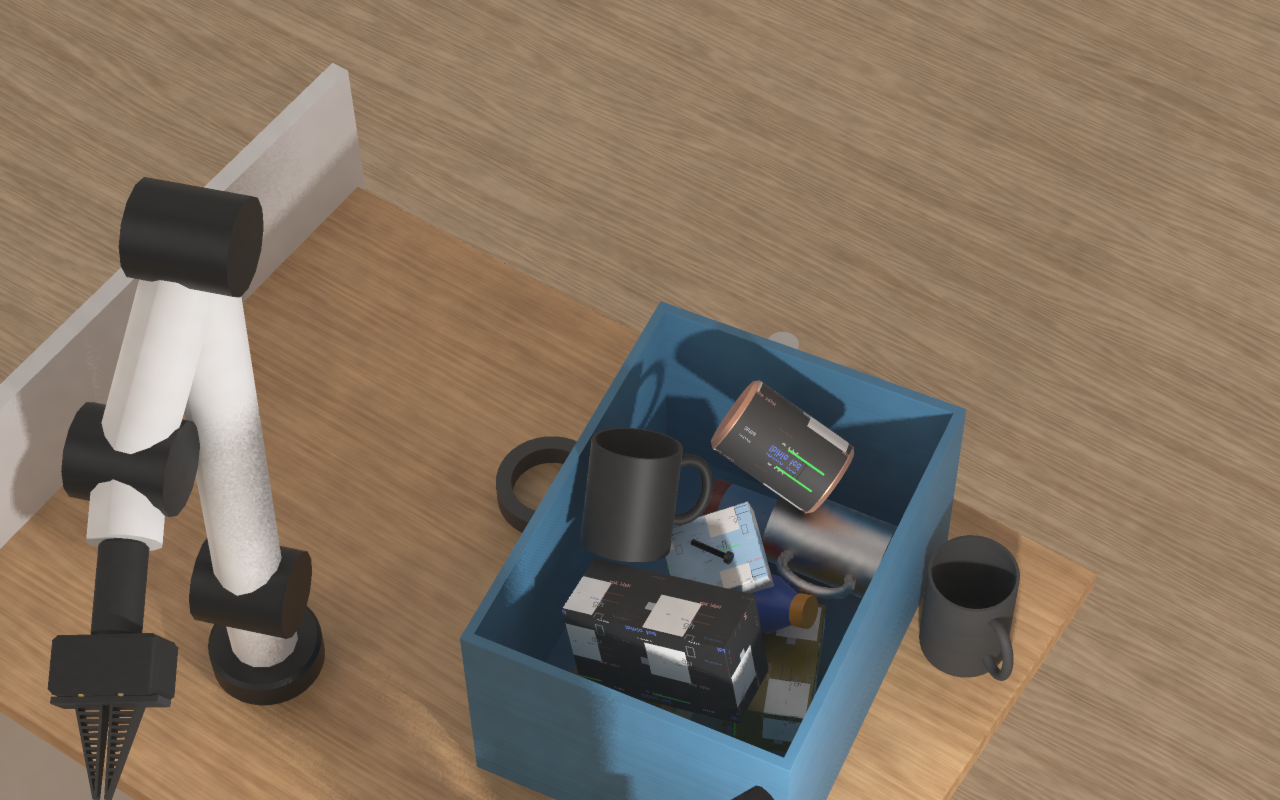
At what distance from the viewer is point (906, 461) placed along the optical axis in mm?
2378

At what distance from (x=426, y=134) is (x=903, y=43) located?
2.562ft

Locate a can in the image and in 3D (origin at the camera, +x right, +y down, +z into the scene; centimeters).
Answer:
[782,447], at (12.5, 4.2, 226.8)

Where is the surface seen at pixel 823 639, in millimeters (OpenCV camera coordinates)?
(171, 223, 2405)

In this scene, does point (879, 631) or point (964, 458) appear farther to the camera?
point (964, 458)

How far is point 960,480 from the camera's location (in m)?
3.62

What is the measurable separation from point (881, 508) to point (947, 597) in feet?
0.35

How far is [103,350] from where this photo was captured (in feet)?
8.13

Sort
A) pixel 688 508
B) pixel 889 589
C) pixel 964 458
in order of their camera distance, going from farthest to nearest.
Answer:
1. pixel 964 458
2. pixel 688 508
3. pixel 889 589

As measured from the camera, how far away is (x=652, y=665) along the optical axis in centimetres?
222.2

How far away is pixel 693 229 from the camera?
3910 millimetres

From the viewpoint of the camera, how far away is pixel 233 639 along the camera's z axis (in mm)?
2338

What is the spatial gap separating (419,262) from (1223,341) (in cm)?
152.5

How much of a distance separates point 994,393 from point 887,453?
136.4 cm

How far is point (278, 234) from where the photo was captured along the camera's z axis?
2662 mm

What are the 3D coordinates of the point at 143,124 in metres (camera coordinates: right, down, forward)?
(-0.782, -0.434, 4.058)

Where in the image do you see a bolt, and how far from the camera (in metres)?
(714, 551), 2.279 metres

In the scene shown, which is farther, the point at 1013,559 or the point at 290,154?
the point at 290,154

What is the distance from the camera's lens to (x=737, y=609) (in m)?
2.19
